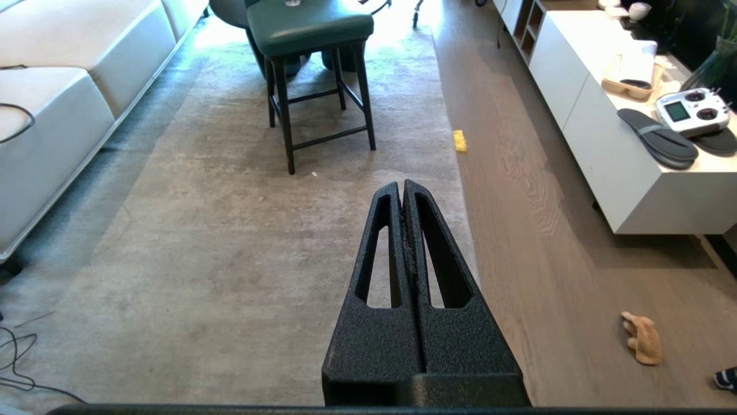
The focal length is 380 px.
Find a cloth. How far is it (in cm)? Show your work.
Position in the image: (641, 338)
Edge pixels: (637, 315), (649, 364)
Apparent size = sqrt((649 - 637)^2 + (364 - 315)^2) = 50 px
Physical size ≈ 14.0 cm
Depth = focal length * physical size / apparent size = 380 * 14.0 / 50 = 106.4 cm
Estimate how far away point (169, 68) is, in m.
2.276
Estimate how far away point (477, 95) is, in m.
2.059
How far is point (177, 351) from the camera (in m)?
1.131
